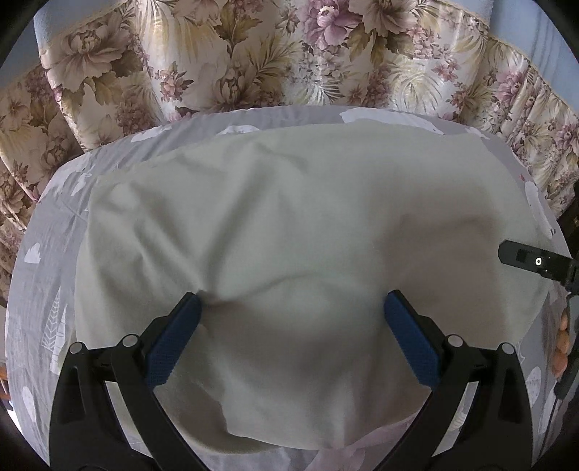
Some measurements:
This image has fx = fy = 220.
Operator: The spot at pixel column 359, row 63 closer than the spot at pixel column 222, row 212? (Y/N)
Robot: N
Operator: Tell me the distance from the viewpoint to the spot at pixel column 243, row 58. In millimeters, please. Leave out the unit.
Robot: 297
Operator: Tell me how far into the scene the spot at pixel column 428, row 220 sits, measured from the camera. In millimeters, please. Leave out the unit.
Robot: 123
